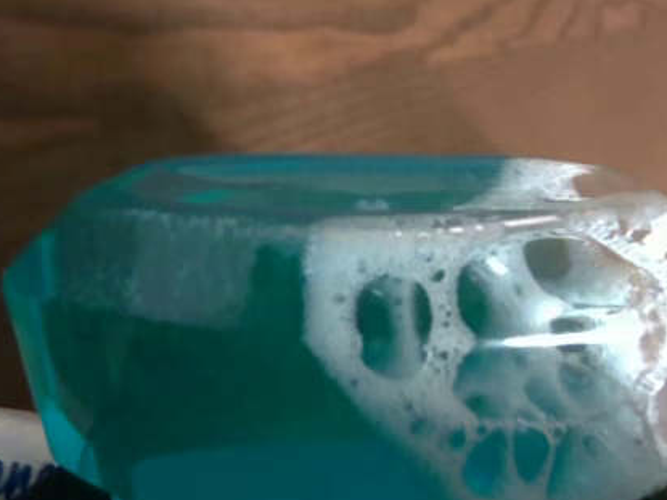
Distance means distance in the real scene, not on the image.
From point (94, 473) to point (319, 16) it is 0.151 m.
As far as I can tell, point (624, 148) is 0.369 m from the camera.
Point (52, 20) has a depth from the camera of 0.117 m.
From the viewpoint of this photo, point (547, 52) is 0.293 m away.
